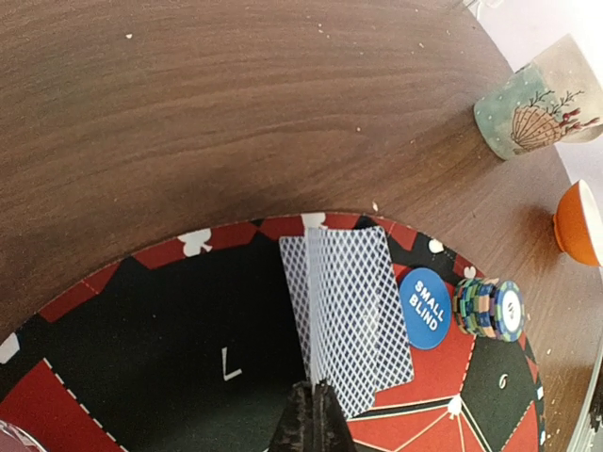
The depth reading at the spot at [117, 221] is 117mm.
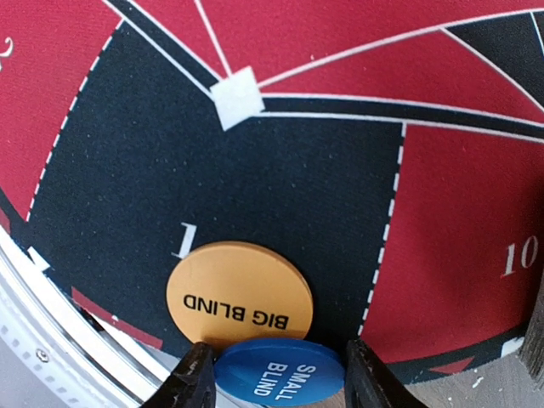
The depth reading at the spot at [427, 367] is 96mm.
